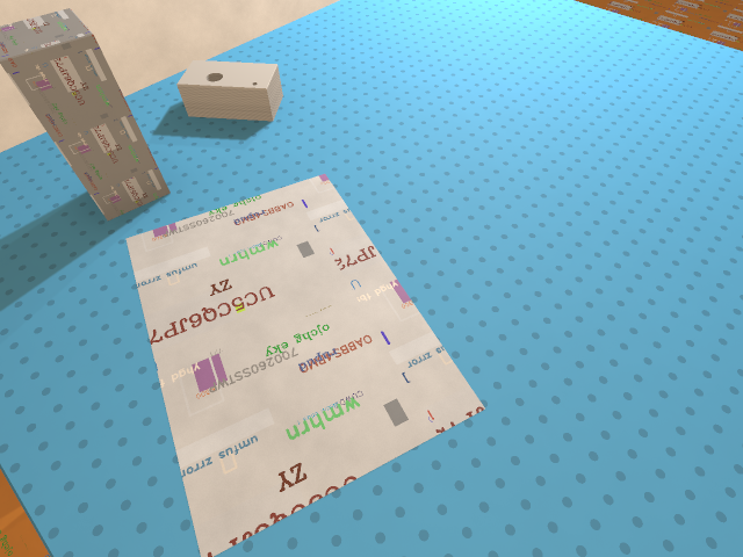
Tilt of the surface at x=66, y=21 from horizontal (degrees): 0
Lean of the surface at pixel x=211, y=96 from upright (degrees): 0
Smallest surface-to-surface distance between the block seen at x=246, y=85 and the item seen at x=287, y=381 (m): 0.120
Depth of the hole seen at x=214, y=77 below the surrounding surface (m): 0.008
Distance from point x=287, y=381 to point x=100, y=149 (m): 0.268
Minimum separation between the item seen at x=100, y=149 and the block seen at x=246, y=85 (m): 0.096
